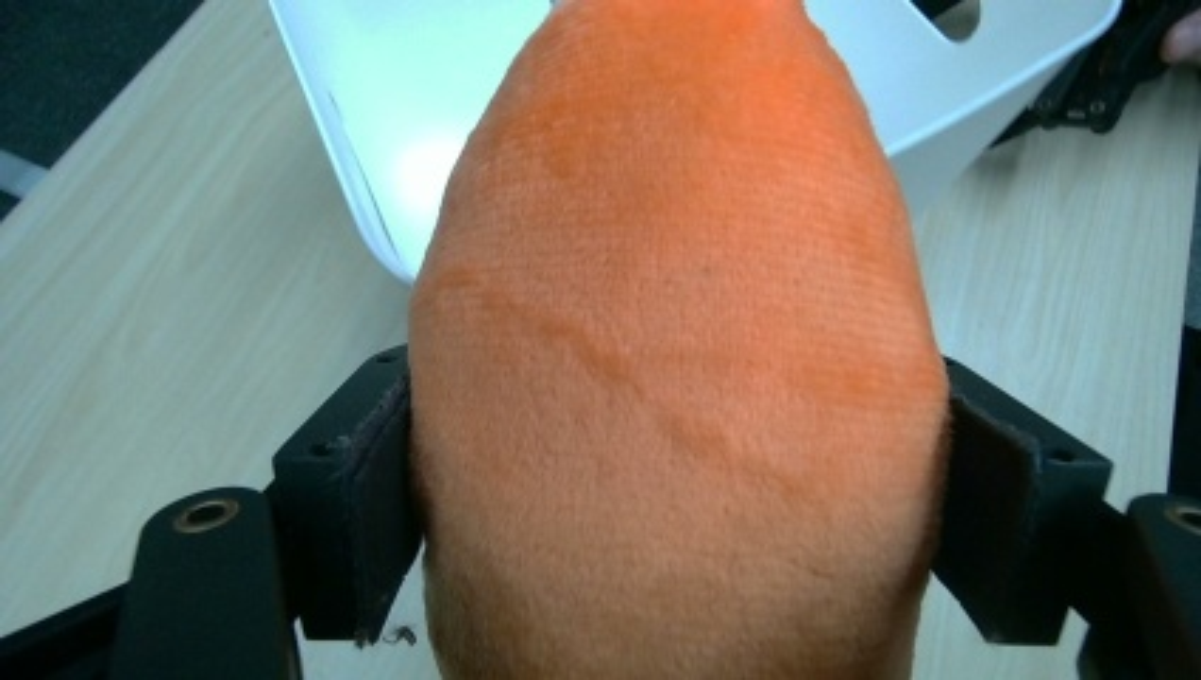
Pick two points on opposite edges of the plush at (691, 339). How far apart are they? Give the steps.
Physical span ≈ 6.4 cm
Edges: (409, 339), (933, 339)
Apparent span = 933 - 409 = 524 px
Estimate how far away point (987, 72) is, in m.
0.246
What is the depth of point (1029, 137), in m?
0.349
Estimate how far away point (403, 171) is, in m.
0.316
